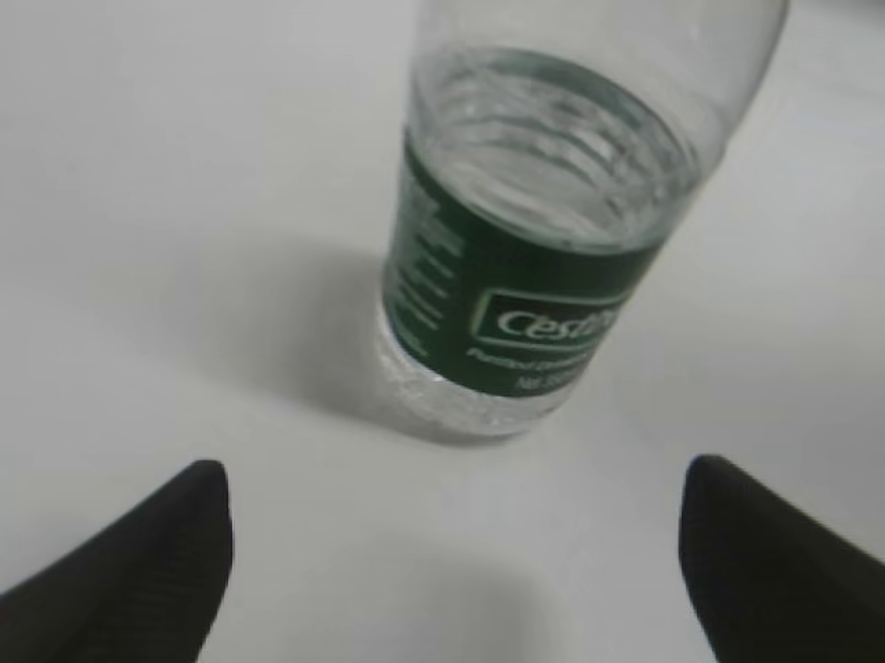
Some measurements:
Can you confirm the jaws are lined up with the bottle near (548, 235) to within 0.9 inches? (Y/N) N
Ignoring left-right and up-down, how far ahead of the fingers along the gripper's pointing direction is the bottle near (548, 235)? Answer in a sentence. Only counting the approach direction, the bottle near (548, 235) is forward of the fingertip plane by 0.013 meters.
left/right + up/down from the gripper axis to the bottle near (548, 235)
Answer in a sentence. To line the gripper up with the bottle near (548, 235) in its own frame, it should move 0.015 meters right and 0.046 meters up.
